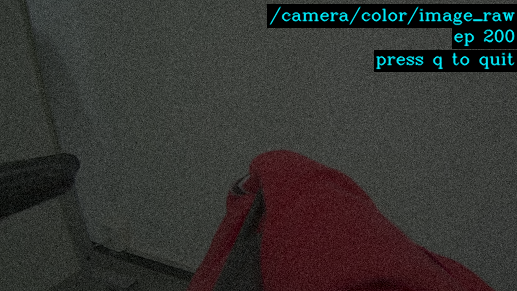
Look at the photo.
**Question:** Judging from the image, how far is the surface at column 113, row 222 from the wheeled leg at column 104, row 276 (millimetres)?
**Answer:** About 182 mm

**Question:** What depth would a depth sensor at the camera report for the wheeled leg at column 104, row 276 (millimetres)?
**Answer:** About 880 mm

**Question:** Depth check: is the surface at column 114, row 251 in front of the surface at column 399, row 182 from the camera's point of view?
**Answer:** No

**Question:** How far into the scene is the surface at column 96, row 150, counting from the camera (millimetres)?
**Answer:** About 991 mm

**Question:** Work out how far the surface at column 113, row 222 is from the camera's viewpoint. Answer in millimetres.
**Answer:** About 1007 mm

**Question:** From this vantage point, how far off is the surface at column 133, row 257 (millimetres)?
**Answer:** About 1017 mm

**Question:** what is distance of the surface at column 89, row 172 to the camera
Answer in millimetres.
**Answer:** About 1037 mm

